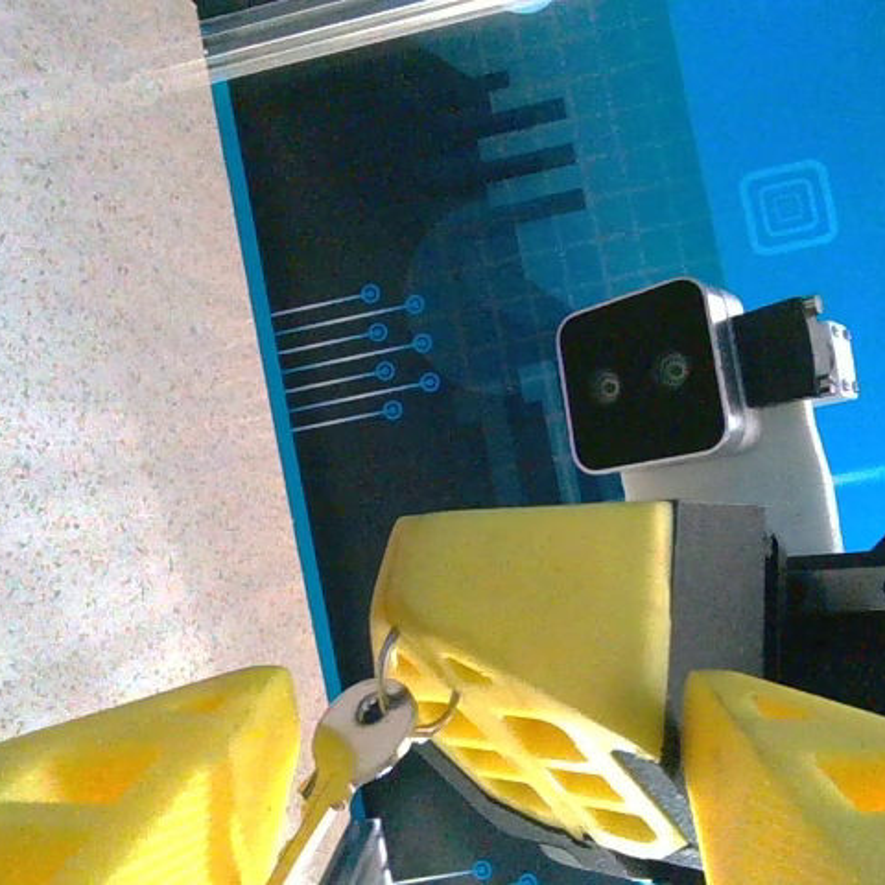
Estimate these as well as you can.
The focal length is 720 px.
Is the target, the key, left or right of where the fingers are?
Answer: left
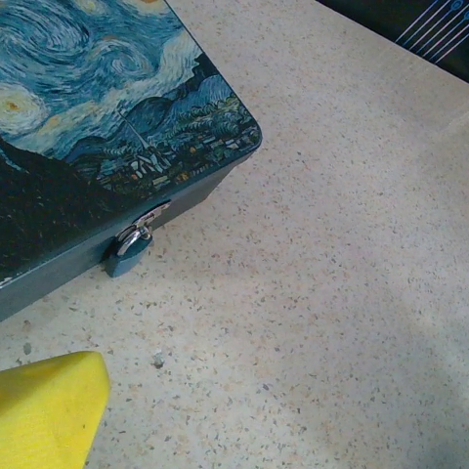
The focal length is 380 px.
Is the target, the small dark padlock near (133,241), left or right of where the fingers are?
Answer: left
